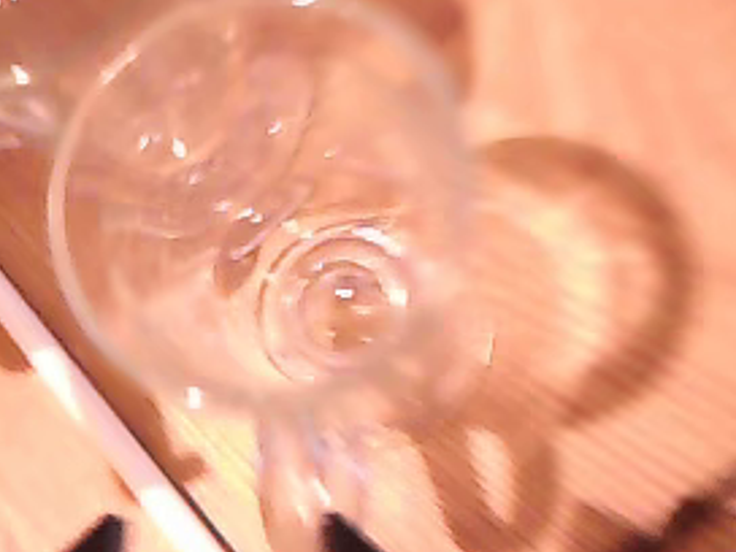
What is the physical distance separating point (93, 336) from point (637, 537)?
12.2 cm

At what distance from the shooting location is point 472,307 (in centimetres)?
28.2

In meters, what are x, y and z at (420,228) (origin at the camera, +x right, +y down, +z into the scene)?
(0.012, -0.011, 0.286)

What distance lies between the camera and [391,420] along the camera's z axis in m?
0.28

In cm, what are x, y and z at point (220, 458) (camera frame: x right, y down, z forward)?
(-3.4, 4.2, 28.2)

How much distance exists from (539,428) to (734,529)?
0.04 m

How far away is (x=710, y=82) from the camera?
0.934ft

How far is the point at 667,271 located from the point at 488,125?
0.168 feet

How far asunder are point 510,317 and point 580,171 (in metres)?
0.04

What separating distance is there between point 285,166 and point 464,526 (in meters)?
0.09

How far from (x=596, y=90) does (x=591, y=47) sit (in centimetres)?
1.0

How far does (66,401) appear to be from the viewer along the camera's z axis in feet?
0.94

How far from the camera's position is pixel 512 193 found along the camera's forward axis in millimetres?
286

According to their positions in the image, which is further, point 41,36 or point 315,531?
point 41,36

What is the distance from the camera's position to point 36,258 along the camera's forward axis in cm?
29.9

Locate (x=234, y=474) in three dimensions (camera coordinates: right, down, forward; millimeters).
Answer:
(-31, 46, 281)

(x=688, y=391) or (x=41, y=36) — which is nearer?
(x=688, y=391)

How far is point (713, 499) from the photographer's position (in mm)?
267

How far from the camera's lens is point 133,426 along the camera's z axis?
28.7cm

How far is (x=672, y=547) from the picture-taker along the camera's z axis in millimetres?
266
